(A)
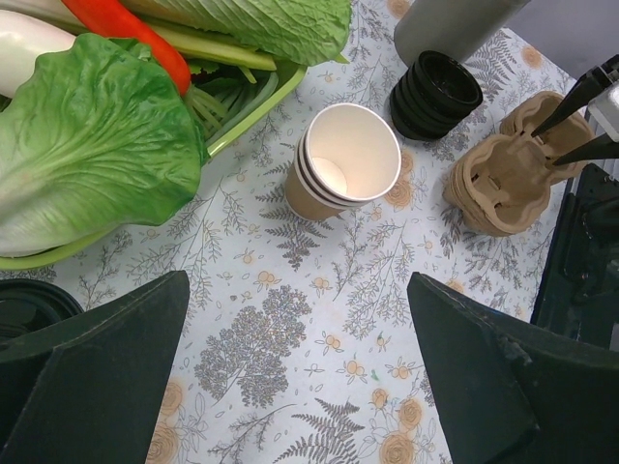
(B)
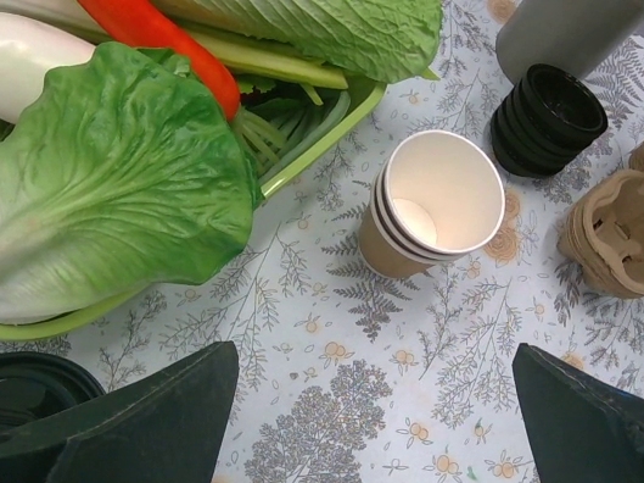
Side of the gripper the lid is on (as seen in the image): left
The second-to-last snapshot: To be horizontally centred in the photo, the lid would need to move right.
